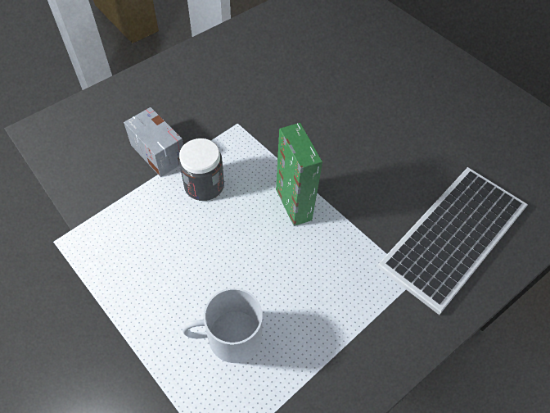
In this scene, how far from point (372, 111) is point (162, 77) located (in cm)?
49.1

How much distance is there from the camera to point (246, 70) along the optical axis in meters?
1.185

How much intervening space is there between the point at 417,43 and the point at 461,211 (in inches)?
19.73

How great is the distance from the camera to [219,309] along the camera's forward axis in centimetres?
82.2

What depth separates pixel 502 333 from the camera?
1808 millimetres

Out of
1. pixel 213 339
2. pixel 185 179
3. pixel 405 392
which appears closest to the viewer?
pixel 213 339

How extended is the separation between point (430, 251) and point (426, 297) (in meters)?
0.092

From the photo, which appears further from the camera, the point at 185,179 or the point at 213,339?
the point at 185,179

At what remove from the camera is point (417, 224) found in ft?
3.111

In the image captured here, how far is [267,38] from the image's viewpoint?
1.252 meters

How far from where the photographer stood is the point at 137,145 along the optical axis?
39.57 inches

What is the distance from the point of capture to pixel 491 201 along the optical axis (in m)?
0.981

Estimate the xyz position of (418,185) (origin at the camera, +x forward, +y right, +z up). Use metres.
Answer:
(1.016, 0.286, 0.042)

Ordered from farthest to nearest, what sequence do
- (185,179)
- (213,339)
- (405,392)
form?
(185,179)
(405,392)
(213,339)

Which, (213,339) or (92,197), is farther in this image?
(92,197)

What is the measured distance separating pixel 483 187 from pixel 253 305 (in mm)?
522

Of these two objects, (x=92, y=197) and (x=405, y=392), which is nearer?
(x=405, y=392)

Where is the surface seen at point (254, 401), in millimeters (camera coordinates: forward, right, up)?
(778, -33, -303)

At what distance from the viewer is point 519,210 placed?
97.3cm

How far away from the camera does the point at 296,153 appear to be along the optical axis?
0.819 m

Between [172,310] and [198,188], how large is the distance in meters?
0.230

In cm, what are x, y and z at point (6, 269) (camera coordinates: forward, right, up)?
(187.4, -103.1, -24.0)

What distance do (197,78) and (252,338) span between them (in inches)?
26.35
